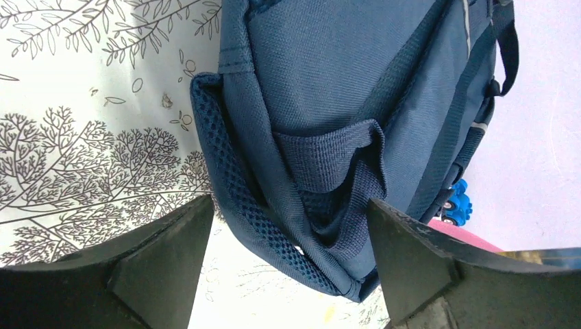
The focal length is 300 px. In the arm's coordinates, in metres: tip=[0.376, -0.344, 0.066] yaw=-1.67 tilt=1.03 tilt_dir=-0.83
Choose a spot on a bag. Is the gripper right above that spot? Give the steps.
Bag: pixel (344, 105)
Where the gripper would land: (287, 204)
Gap right in the picture ≈ 0.009 m
Gap up in the picture ≈ 0.048 m
Picture right, in the arm's axes = (cos(yaw), sin(yaw)) = (cos(-1.67), sin(-1.67)) = (-0.099, -0.995)
Picture up, in the arm's axes = (-sin(yaw), cos(yaw)) = (0.995, -0.099)
Move = gap right · picture right + gap up · picture up = 0.009 · (-0.099, -0.995) + 0.048 · (0.995, -0.099) = (0.047, -0.014) m
Target = tip + move = (0.376, -0.344) + (0.047, -0.014) = (0.423, -0.358) m
Distance to move = √(0.047² + (-0.014)²) = 0.049 m
Lined up (within 0.02 m)? 0.049 ≥ 0.02, so no
